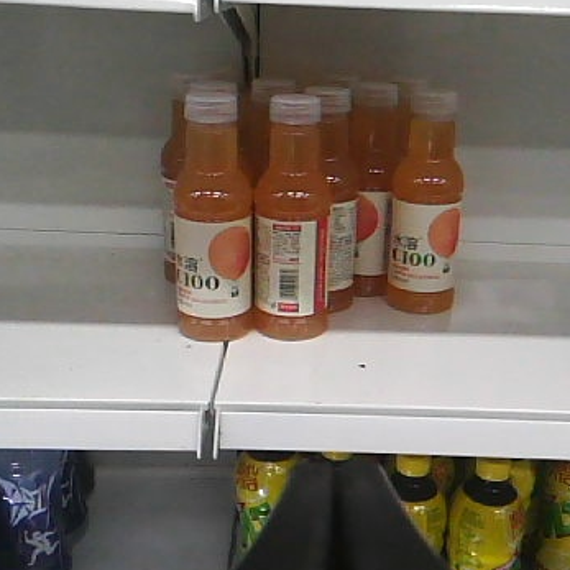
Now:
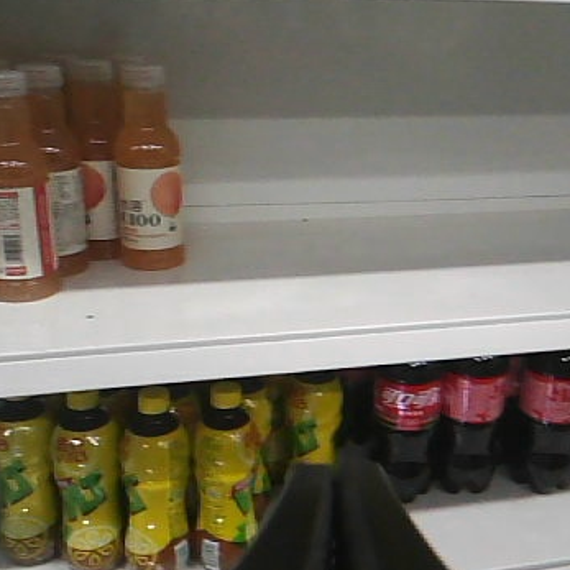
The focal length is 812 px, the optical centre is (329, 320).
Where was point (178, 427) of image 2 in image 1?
[436, 494]
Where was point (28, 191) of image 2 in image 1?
[312, 225]
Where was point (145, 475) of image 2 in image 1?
hidden
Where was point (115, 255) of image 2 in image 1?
[379, 292]
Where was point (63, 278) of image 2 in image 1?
[328, 315]
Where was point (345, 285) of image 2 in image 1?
out of view
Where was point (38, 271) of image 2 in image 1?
[309, 309]
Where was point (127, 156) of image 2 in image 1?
[407, 189]
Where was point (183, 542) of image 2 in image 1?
out of view
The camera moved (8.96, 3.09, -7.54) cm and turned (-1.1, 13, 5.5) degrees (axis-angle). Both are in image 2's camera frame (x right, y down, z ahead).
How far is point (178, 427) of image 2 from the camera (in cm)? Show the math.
In image 1: (436, 494)
Lens distortion: small
Corrected for the turn = (436, 494) rotated by (1.1, -13, -5.5) degrees = (266, 475)
Parallax in x = 266 - 178 = 88 px
Pixels from centre = 266 - 329 = -63 px
Depth = (focal length * move right - pixels from centre * move ahead) / parallax = (812 * 8.96 - (-63) * (-7.54)) / 88 = (7275.52 - 475.02) / 88 = 6800.5 / 88 = 77.3 cm
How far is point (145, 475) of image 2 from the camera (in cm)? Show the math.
In image 1: hidden, so can't triangulate
Depth: about 78.0 cm
